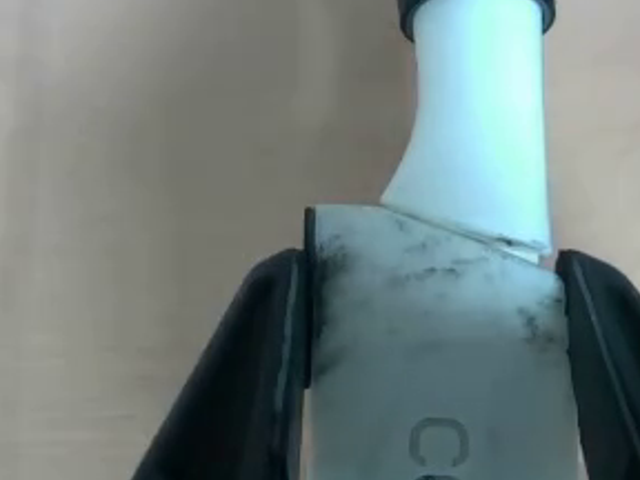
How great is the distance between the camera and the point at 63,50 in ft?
0.864

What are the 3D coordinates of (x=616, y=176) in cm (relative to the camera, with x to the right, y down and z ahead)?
(9.2, -1.9, 22.0)

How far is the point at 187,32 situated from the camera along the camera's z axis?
0.261m

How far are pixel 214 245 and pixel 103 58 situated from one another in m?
0.083

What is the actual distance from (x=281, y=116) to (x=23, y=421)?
122 millimetres

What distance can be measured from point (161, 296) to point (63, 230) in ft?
0.133

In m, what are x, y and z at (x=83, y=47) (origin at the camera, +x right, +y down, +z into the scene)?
(-0.081, -0.066, 0.263)

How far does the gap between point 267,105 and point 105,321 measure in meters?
0.087

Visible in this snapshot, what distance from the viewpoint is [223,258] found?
225 millimetres

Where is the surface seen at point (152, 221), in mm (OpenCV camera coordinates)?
(-52, -5, 233)

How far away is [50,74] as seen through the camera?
260mm

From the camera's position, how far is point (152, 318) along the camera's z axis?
0.721ft

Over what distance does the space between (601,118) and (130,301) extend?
0.516 feet

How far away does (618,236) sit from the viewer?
212 millimetres

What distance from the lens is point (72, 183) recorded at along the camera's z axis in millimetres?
242

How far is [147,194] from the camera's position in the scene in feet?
0.779

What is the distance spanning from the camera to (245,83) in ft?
0.823

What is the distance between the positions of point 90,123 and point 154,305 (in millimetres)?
71
